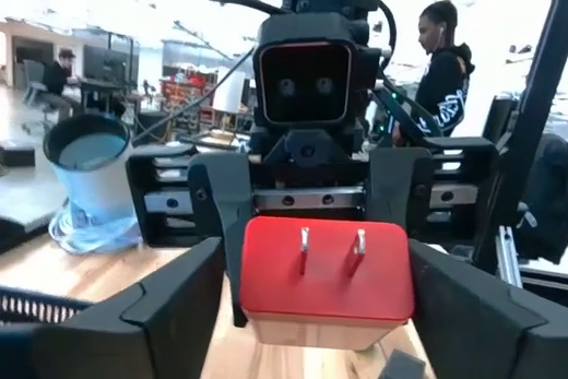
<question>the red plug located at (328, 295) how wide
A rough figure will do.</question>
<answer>5 centimetres</answer>
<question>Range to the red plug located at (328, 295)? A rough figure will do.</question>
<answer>9 centimetres</answer>
